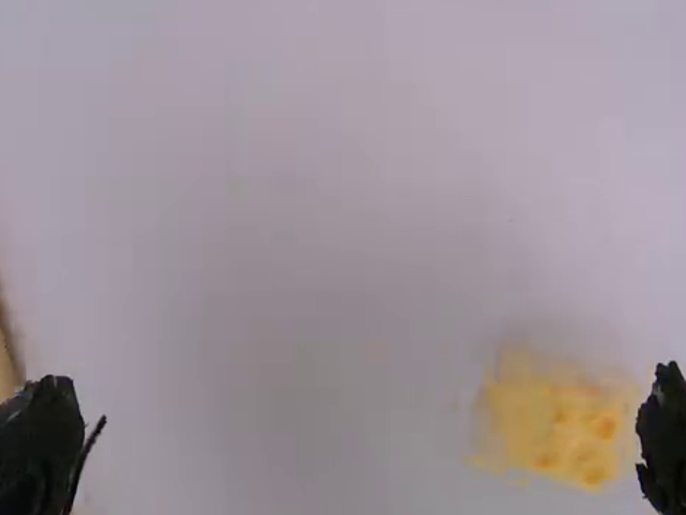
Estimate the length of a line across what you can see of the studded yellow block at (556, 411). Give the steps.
Real size ≈ 4.3 cm
Endpoints: (549, 477), (562, 358)
Size in pixels = sqrt((562 - 549)^2 + (477 - 358)^2) = 120 px
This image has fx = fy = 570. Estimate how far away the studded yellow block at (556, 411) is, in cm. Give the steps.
Distance = focal length * real size / size in pixels = 570 * 4.3 / 120 = 20.4 cm
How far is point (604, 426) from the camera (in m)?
0.19
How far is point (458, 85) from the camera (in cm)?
22.6
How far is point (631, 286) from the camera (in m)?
0.21
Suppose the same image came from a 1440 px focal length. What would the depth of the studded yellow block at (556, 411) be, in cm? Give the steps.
Distance = focal length * real size / size in pixels = 1440 * 4.3 / 120 = 51.6 cm
